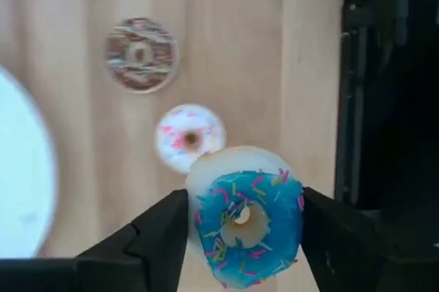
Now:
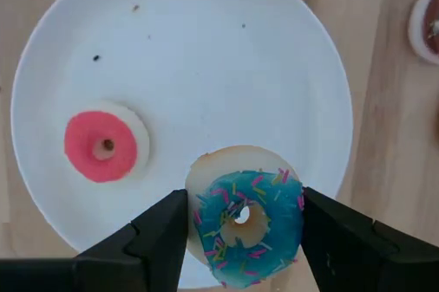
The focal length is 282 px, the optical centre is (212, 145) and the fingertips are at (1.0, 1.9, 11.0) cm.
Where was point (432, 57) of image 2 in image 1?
[126, 88]
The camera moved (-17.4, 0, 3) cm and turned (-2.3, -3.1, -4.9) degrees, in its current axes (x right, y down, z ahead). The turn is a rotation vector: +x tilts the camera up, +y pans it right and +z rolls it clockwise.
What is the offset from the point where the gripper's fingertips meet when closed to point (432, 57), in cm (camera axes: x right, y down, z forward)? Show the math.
Same point in image 1: (126, 88)
Lens distortion: small
With the camera's turn undone = (126, 88) rotated by (2.3, 3.1, 4.9) degrees = (147, 71)
Shift in x = 147 - 432 = -285 px
Pixels from centre = 147 - 212 = -65 px
Depth = (focal length · move right - pixels from centre · move ahead) / shift = (282 · (-17.4) - (-65) · 3) / (-285) = (-4906.8 - (-195)) / (-285) = -4711.8 / (-285) = 16.5 cm
Right of the camera ≈ 13.0 cm
Down from the camera ≈ -5.3 cm
From the fingertips = (right, down, depth) - fingertips = (13.0, -5.3, 16.5) - (1.0, 1.9, 11.0) = (12.0, -7.2, 5.5) cm
If I closed now, would that point be between the fingertips? no
